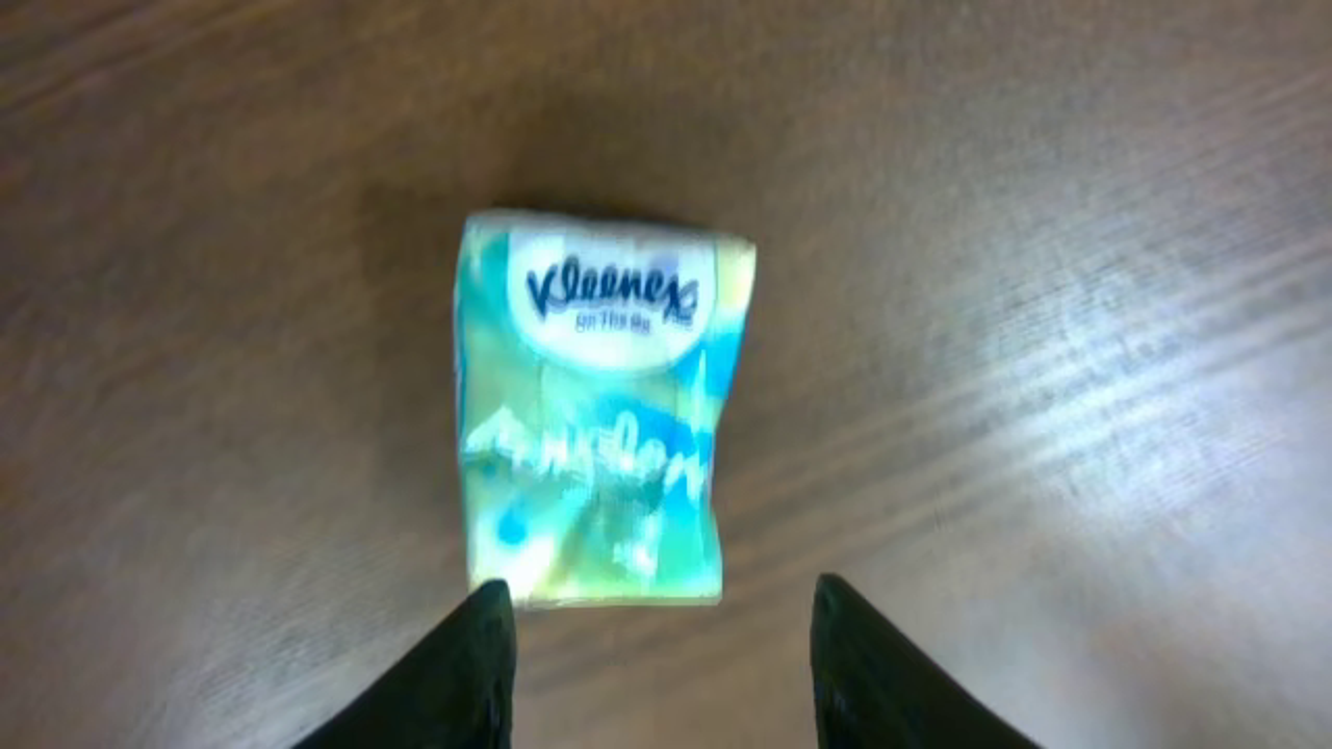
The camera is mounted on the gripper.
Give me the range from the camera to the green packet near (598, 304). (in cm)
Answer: 11.6 cm
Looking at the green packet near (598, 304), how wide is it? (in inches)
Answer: 1.9 in
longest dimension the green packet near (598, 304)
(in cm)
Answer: 7.3 cm
